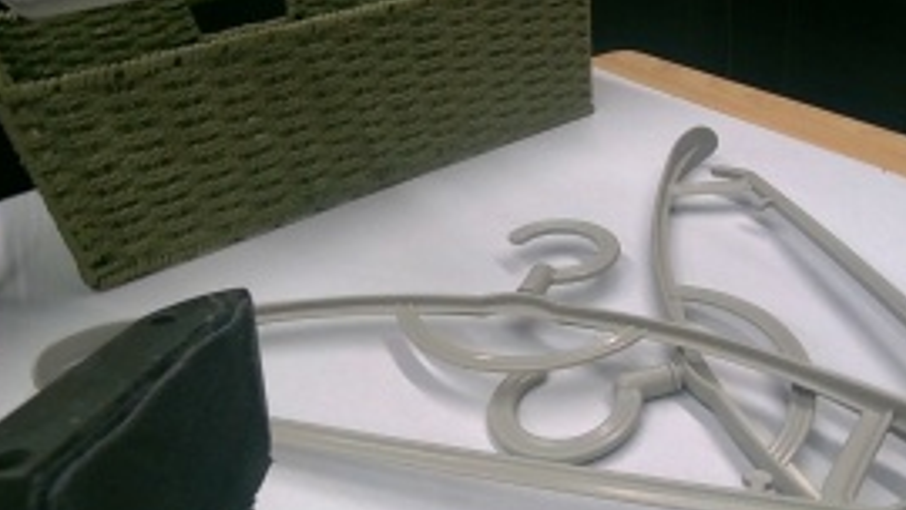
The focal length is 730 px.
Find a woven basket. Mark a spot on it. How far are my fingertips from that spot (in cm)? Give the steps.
Where the fingertips would meet: pixel (610, 307), depth ≈ 11.2 cm
Woven basket: pixel (209, 109), depth ≈ 41.8 cm
Forward = object depth − fingertip depth = 41.8 − 11.2 = 30.6 cm
Right of the fingertips ≈ -20.6 cm
Down from the fingertips ≈ -9.6 cm
Distance = √(forward² + right² + down²) = √(30.6² + (-20.6)² + (-9.6)²) = 38.1 cm
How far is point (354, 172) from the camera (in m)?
0.487
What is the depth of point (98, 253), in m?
0.414
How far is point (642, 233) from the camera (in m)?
0.428
